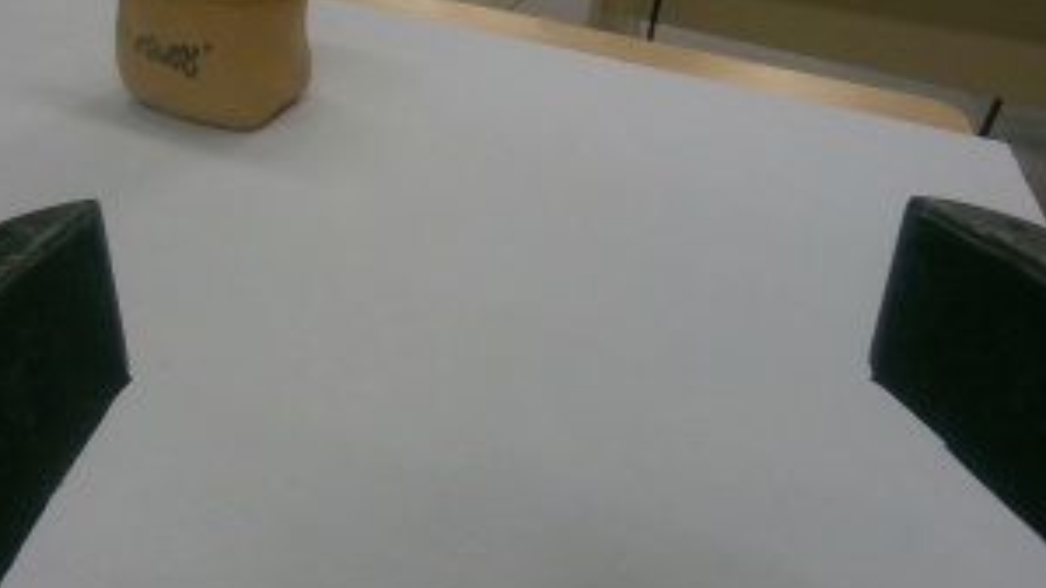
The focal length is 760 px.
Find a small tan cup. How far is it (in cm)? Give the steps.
Location: (211, 26)
Opposite edges: (120, 17), (302, 17)
Span in pixels = 302 - 120 = 182 px
Real span ≈ 7.6 cm
Distance = focal length * real span / span in pixels = 760 * 7.6 / 182 = 31.7 cm
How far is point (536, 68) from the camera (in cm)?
42.2
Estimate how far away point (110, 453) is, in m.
0.195
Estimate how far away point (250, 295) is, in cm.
24.8
